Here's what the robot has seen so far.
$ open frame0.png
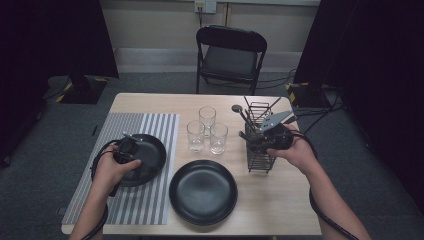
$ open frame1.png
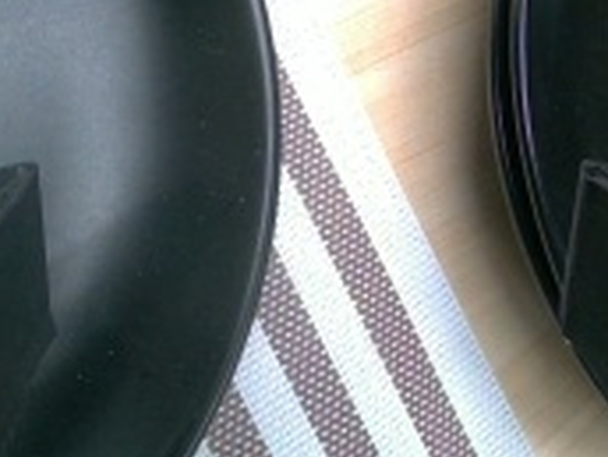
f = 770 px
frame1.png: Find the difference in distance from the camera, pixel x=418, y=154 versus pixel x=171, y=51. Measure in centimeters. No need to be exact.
Approximately 4cm
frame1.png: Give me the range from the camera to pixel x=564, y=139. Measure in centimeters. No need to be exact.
Approximately 18cm
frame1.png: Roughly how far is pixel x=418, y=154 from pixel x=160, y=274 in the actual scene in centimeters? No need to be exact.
Approximately 8cm
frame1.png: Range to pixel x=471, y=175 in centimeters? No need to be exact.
Approximately 20cm
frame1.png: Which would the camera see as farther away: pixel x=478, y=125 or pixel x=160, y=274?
Pixel x=478, y=125
